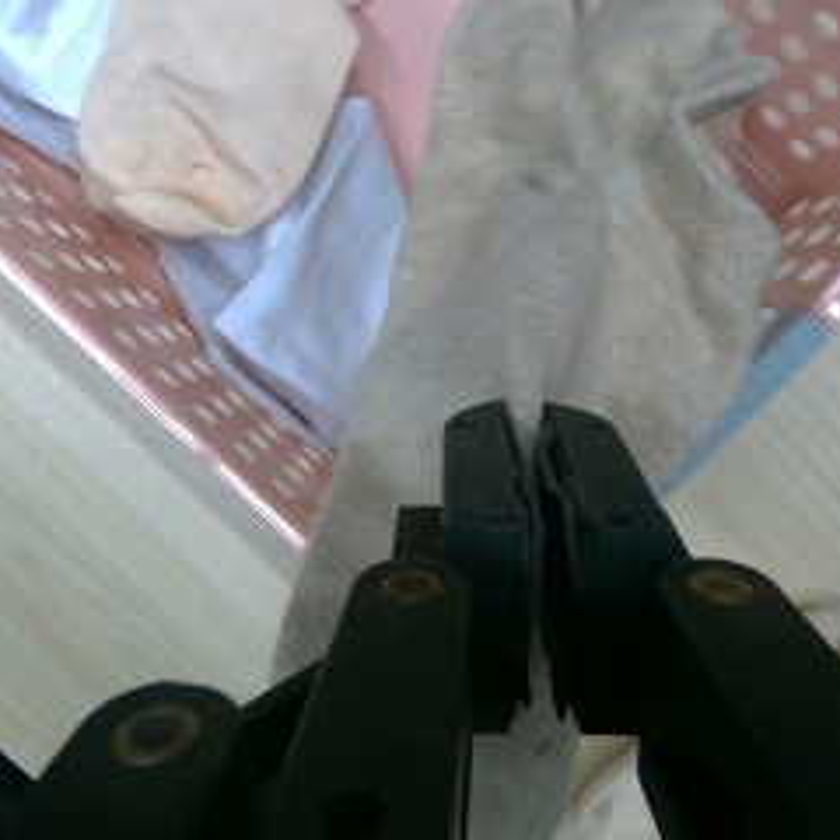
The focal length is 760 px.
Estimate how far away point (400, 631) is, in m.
0.067
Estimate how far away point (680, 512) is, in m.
0.297
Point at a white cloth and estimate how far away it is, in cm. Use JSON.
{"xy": [33, 40], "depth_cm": 25.1}
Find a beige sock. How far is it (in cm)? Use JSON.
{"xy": [218, 78], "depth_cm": 24.1}
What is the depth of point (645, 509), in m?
0.082
